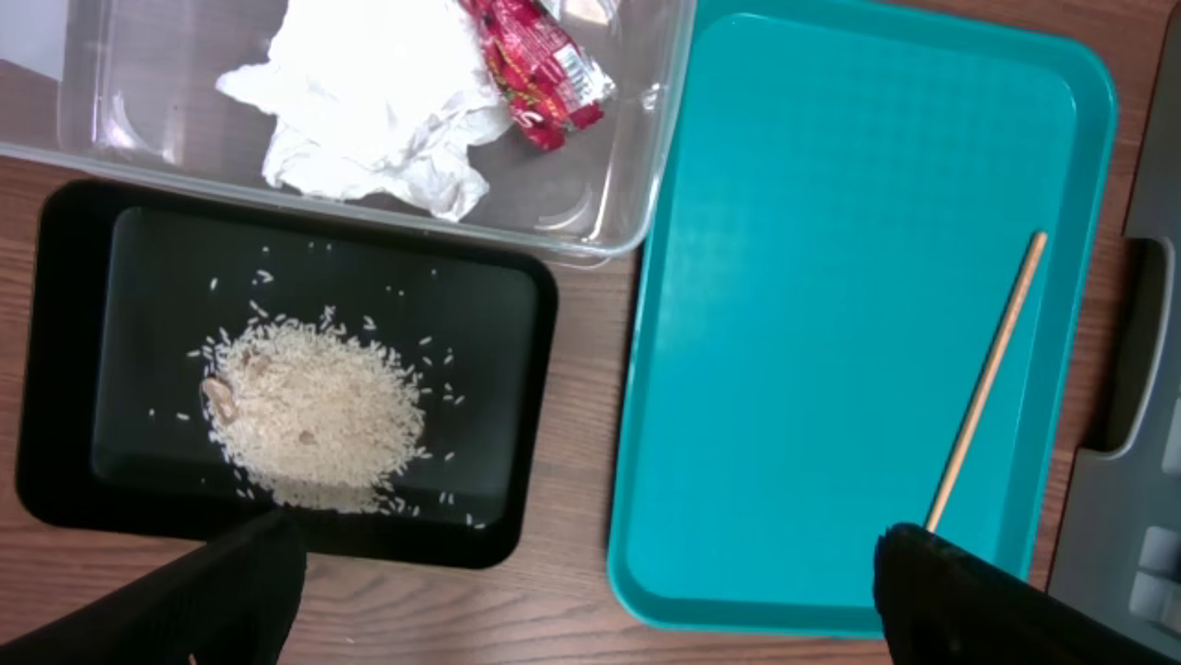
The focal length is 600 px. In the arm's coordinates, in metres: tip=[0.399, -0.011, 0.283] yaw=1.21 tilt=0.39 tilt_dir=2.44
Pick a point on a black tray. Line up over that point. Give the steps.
Black tray: pixel (124, 470)
Going straight down, the gripper lands at: (529, 349)
Offset right in the picture ≈ -0.245 m
Offset up in the picture ≈ -0.073 m
Picture right, in the arm's axes = (cos(yaw), sin(yaw)) = (cos(1.21), sin(1.21)) = (0.353, 0.936)
Picture up, in the arm's axes = (-sin(yaw), cos(yaw)) = (-0.936, 0.353)
Move = offset right × picture right + offset up × picture up = -0.245 × (0.353, 0.936) + (-0.073) × (-0.936, 0.353) = (-0.018, -0.255) m
Goal = tip + move = (0.399, -0.011) + (-0.018, -0.255) = (0.381, -0.266) m
Length of the move = √((-0.018)² + (-0.255)²) = 0.256 m
Lined up to begin with (within 0.02 m)? 0.256 ≥ 0.02, so no
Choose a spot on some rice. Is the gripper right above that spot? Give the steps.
Rice: pixel (322, 433)
Going straight down, the gripper lands at: (529, 349)
Offset right in the picture ≈ -0.128 m
Offset up in the picture ≈ -0.052 m
Picture right, in the arm's axes = (cos(yaw), sin(yaw)) = (cos(1.21), sin(1.21)) = (0.353, 0.936)
Picture up, in the arm's axes = (-sin(yaw), cos(yaw)) = (-0.936, 0.353)
Move = offset right × picture right + offset up × picture up = -0.128 × (0.353, 0.936) + (-0.052) × (-0.936, 0.353) = (0.003, -0.138) m
Goal = tip + move = (0.399, -0.011) + (0.003, -0.138) = (0.402, -0.149) m
Length of the move = √(0.003² + (-0.138)²) = 0.138 m
Lined up (within 0.02 m)? 0.138 ≥ 0.02, so no
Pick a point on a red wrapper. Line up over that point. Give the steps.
Red wrapper: pixel (556, 84)
Going straight down, the gripper lands at: (529, 349)
Offset right in the picture ≈ 0.014 m
Offset up in the picture ≈ 0.155 m
Picture right, in the arm's axes = (cos(yaw), sin(yaw)) = (cos(1.21), sin(1.21)) = (0.353, 0.936)
Picture up, in the arm's axes = (-sin(yaw), cos(yaw)) = (-0.936, 0.353)
Move = offset right × picture right + offset up × picture up = 0.014 × (0.353, 0.936) + 0.155 × (-0.936, 0.353) = (-0.140, 0.068) m
Goal = tip + move = (0.399, -0.011) + (-0.140, 0.068) = (0.259, 0.057) m
Length of the move = √((-0.140)² + 0.068²) = 0.156 m
Lined up to begin with (within 0.02 m)? 0.156 ≥ 0.02, so no
